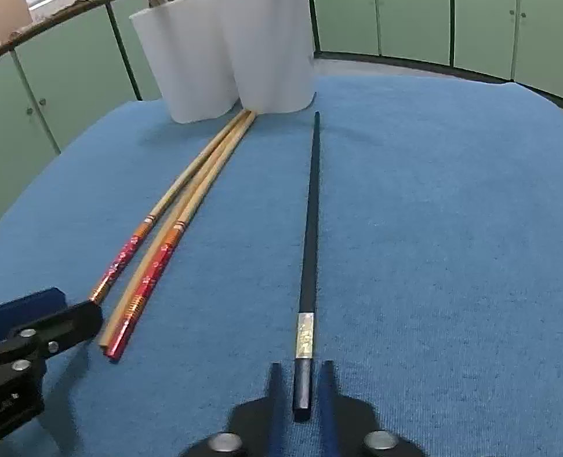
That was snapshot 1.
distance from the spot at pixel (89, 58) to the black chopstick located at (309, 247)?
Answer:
around 148.3 centimetres
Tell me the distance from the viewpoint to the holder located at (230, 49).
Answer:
around 27.3 centimetres
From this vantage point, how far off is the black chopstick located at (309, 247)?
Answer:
around 16.4 centimetres
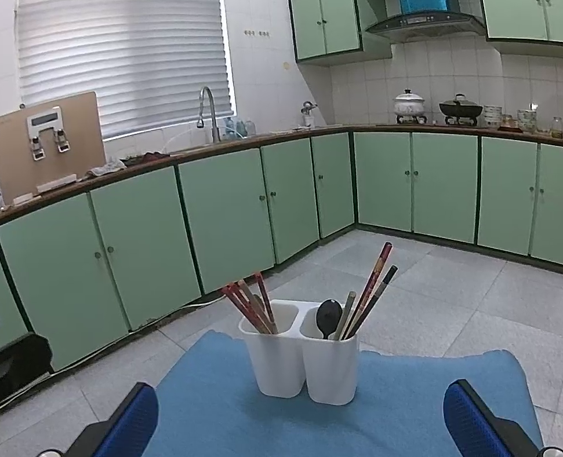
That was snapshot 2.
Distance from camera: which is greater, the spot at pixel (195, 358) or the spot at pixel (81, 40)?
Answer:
the spot at pixel (81, 40)
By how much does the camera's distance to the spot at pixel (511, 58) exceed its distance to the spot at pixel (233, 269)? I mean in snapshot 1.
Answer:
around 131.4 centimetres
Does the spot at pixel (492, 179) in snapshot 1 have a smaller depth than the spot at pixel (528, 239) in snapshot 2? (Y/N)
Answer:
Y
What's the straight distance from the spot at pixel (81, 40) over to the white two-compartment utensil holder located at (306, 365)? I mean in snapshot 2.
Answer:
around 211.5 centimetres
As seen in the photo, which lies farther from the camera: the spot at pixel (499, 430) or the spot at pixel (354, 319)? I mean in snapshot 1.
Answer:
the spot at pixel (354, 319)
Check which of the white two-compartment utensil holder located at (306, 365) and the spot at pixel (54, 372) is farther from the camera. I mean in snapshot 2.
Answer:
the spot at pixel (54, 372)
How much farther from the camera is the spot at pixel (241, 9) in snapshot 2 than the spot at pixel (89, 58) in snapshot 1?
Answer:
112.8 centimetres
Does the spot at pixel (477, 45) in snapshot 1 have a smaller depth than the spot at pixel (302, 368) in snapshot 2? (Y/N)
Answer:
N
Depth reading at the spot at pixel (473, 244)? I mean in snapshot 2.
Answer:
around 203.9 centimetres
